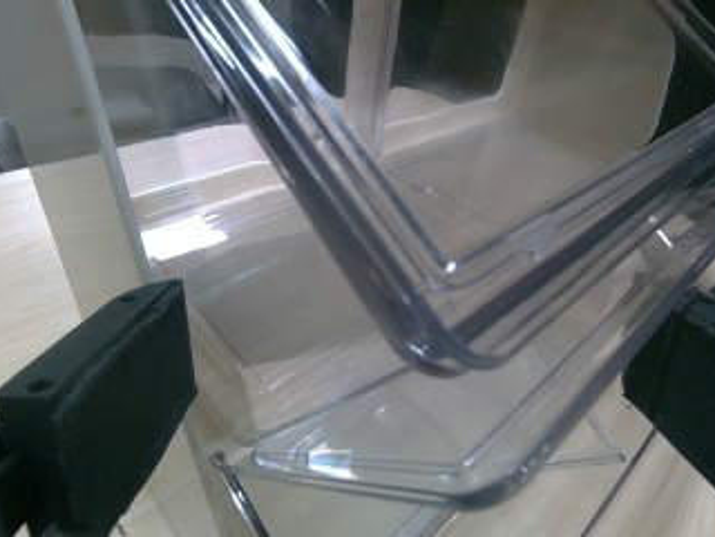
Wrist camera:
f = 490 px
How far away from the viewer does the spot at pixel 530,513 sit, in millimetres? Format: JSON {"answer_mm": 244}
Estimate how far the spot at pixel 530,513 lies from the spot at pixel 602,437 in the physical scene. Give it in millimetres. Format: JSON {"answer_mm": 67}
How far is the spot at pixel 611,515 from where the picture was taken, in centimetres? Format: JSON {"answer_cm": 24.7}
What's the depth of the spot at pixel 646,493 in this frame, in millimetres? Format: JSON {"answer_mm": 259}
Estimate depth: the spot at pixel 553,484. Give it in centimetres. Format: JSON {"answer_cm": 25.8}
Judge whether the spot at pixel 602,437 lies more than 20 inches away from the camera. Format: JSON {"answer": false}
